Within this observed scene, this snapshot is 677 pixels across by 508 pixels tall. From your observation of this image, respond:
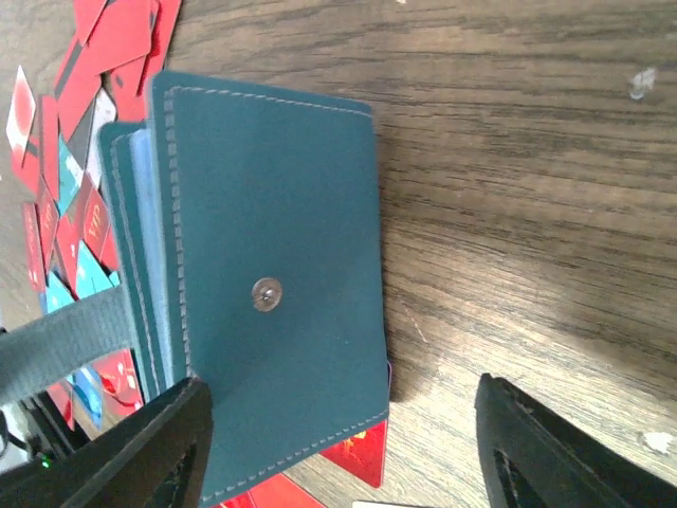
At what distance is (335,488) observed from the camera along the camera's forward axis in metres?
0.174

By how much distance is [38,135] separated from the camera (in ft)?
1.214

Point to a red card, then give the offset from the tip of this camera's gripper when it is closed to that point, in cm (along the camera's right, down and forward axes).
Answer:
(362, 464), offset (0.9, 4.9, 6.7)

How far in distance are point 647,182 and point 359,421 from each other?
10.5 centimetres

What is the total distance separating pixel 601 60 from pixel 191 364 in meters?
0.121

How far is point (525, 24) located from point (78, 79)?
0.310 meters

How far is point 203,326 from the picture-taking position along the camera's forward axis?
9.5 centimetres

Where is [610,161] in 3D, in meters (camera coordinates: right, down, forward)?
(0.067, -0.023, 0.100)

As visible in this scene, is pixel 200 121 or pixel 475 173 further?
pixel 475 173

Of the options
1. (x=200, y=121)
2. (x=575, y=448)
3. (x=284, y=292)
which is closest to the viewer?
(x=575, y=448)

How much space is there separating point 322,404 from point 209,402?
0.124 feet

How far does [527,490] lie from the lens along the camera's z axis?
3.12 inches

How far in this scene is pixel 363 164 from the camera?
124 millimetres

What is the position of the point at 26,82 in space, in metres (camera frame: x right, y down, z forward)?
(-0.285, -0.158, 0.376)

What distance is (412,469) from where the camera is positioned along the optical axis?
0.148 m

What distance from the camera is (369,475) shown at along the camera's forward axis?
0.526 ft

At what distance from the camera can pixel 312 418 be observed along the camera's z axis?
0.396ft

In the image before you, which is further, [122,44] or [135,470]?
[122,44]
